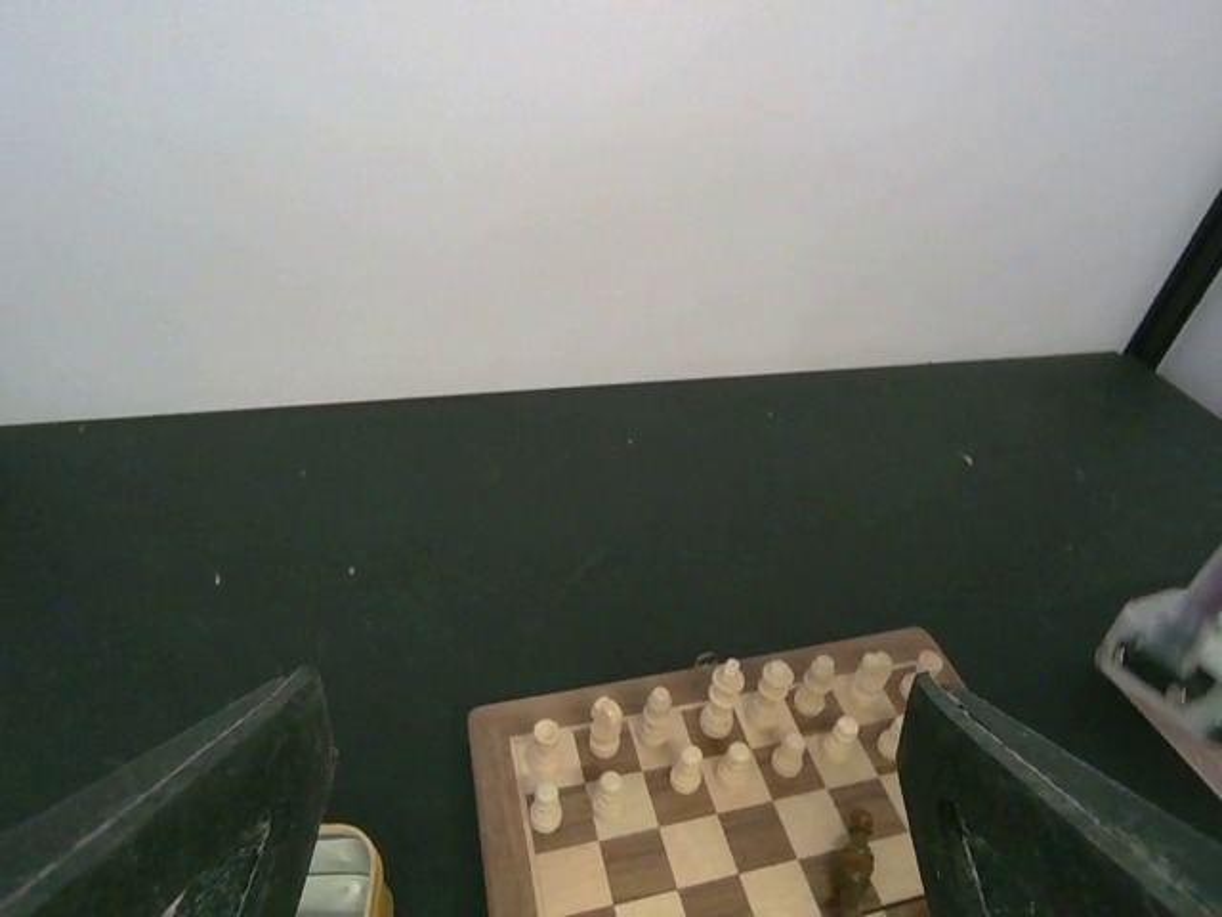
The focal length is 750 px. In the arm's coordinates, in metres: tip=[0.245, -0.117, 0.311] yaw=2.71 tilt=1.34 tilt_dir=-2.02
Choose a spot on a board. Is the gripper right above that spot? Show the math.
Board: pixel (749, 849)
Going straight down, the gripper lands: below the picture
Offset right in the picture ≈ 0.088 m
Offset up in the picture ≈ 0.112 m
Picture right, in the arm's axes = (cos(yaw), sin(yaw)) = (cos(2.71), sin(2.71)) = (-0.908, 0.418)
Picture up, in the arm's axes = (-sin(yaw), cos(yaw)) = (-0.418, -0.908)
Move = offset right × picture right + offset up × picture up = 0.088 × (-0.908, 0.418) + 0.112 × (-0.418, -0.908) = (-0.127, -0.065) m
Goal = tip + move = (0.245, -0.117) + (-0.127, -0.065) = (0.118, -0.182) m
Length of the move = √((-0.127)² + (-0.065)²) = 0.143 m
Lined up (within 0.02 m)? 0.143 ≥ 0.02, so no
